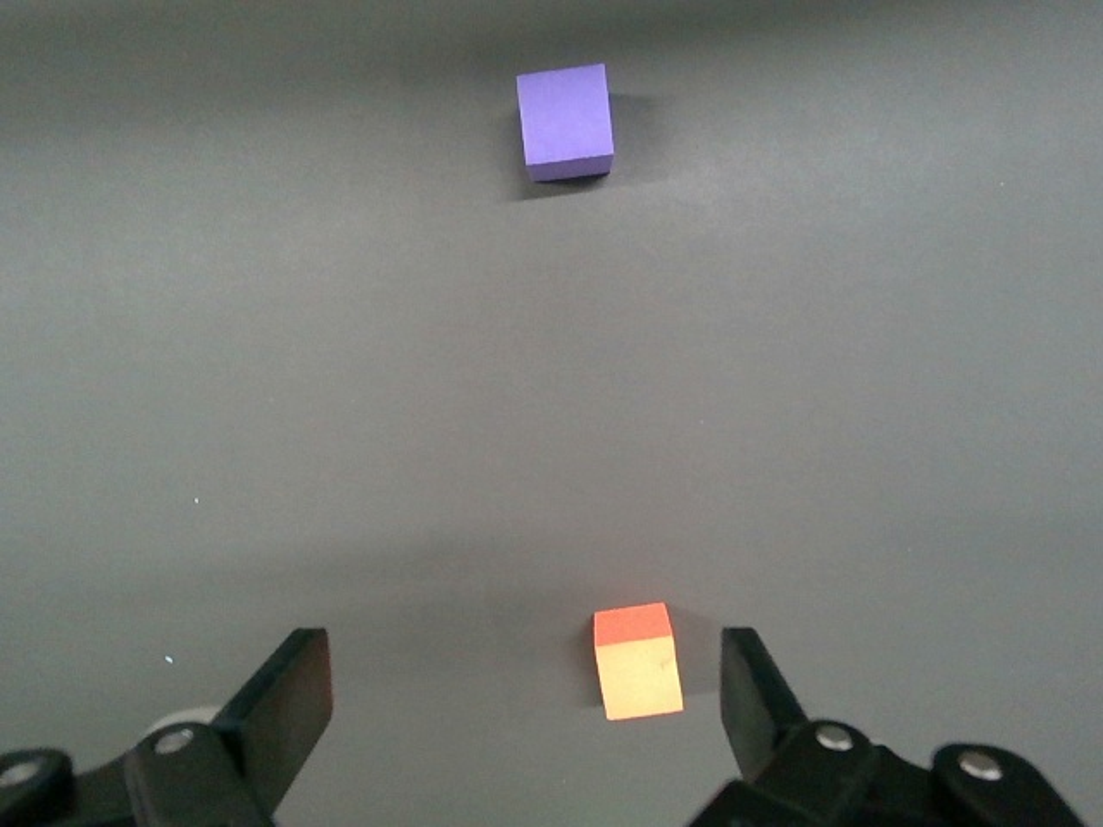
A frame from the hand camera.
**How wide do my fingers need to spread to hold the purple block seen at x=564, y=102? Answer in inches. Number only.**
2.4

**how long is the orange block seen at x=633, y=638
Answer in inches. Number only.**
3.3

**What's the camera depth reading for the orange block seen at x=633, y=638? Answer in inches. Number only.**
20.3

